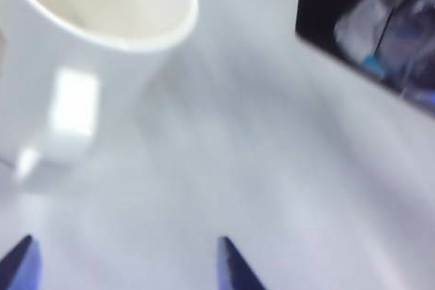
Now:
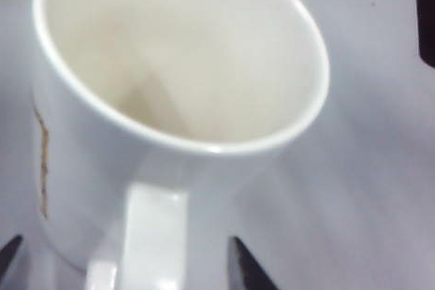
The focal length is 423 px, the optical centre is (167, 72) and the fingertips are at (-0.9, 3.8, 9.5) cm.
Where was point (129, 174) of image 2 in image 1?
[59, 63]
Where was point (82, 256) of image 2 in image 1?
[16, 150]
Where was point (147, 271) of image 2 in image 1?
[69, 122]
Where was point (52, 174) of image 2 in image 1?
[1, 75]
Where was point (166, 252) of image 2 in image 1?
[83, 112]
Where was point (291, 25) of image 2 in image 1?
out of view
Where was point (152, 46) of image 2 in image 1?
out of view
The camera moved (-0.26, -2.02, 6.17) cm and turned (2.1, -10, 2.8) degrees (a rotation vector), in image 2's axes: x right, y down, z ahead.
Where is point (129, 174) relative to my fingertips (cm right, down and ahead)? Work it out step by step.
In image 1: (59, 63)
Lens distortion: small
With the camera's turn undone = (59, 63) rotated by (-2.1, 10, -2.8) degrees = (135, 82)
Parallax in y = 82 − 174 = -92 px
Pixels from centre = 82 − 72 = 10 px
Depth = (focal length × move down − pixels from centre × move ahead) ÷ parallax = (423 × (-2.02) − 10 × 6.17) ÷ (-92) = (-854.46 − 61.7) ÷ (-92) = -916.16 ÷ (-92) = 10.0 cm
Right of the camera = (x − centre x) × depth ÷ focal length = (129 − 167) × 10.0 ÷ 423 = -0.9 cm
Down from the camera = (y − centre y) × depth ÷ focal length = (174 − 72) × 10.0 ÷ 423 = 2.4 cm
Offset = (right, down, depth) − fingertips = (-0.9, 2.4, 10.0) − (-0.9, 3.8, 9.5) = (0.0, -1.4, 0.5) cm
Between the fingers? maybe
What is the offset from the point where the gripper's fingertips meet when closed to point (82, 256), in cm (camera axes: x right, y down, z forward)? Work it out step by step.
In image 1: (16, 150)
Lens distortion: small
With the camera's turn undone = (16, 150) rotated by (-2.1, 10, -2.8) degrees = (98, 168)
Parallax in y = 168 − 256 = -88 px
Pixels from centre = 168 − 72 = 96 px
Depth = (focal length × move down − pixels from centre × move ahead) ÷ parallax = (423 × (-2.02) − 96 × 6.17) ÷ (-88) = (-854.46 − 592.32) ÷ (-88) = -1446.78 ÷ (-88) = 16.4 cm
Right of the camera = (x − centre x) × depth ÷ focal length = (82 − 167) × 16.4 ÷ 423 = -3.3 cm
Down from the camera = (y − centre y) × depth ÷ focal length = (256 − 72) × 16.4 ÷ 423 = 7.1 cm
Offset = (right, down, depth) − fingertips = (-3.3, 7.1, 16.4) − (-0.9, 3.8, 9.5) = (-2.4, 3.3, 6.9) cm
Between the fingers? no
